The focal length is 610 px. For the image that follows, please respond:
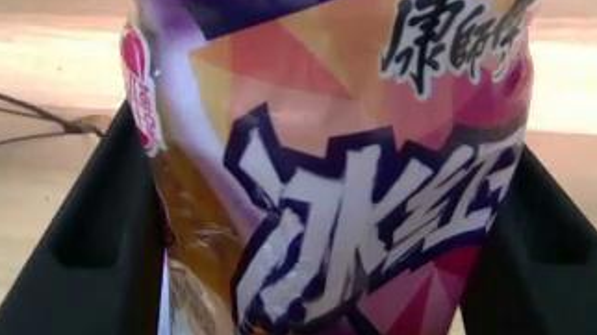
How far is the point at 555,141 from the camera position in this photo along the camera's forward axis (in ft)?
1.555

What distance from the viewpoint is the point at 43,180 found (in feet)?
1.544

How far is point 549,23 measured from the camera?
452 mm

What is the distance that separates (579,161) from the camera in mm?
446

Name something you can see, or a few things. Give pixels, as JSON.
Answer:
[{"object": "bottle", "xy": [353, 52]}]

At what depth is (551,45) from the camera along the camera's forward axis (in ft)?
1.501

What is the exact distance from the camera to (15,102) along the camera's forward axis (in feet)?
1.981

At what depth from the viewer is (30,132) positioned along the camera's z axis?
551 millimetres

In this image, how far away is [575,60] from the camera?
1.501 ft
